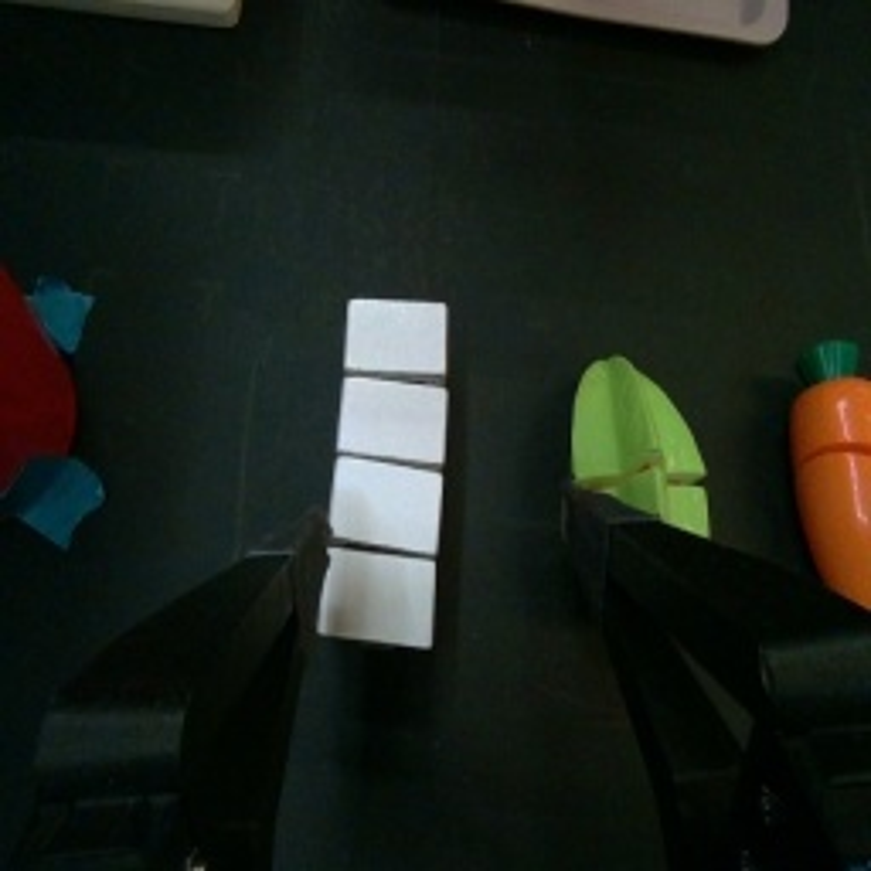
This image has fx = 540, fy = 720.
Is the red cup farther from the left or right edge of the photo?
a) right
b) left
a) right
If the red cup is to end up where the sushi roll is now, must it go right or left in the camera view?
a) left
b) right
b) right
